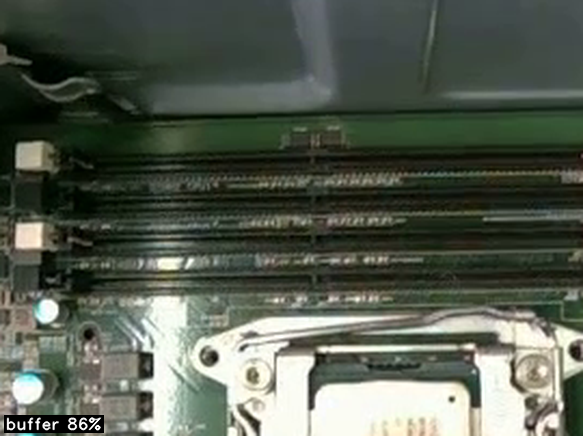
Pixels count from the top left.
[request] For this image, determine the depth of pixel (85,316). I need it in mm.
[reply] 226
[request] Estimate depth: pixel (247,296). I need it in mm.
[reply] 222
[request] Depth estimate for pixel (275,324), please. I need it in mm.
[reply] 217
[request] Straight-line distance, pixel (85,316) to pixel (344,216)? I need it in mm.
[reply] 72
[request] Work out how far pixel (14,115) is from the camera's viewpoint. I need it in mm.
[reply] 235
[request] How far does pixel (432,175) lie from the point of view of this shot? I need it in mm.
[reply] 220
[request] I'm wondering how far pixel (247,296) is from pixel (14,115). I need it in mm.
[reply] 79
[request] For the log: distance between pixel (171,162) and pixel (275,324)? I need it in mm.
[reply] 51
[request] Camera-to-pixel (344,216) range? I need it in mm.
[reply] 221
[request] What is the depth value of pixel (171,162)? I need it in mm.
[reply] 228
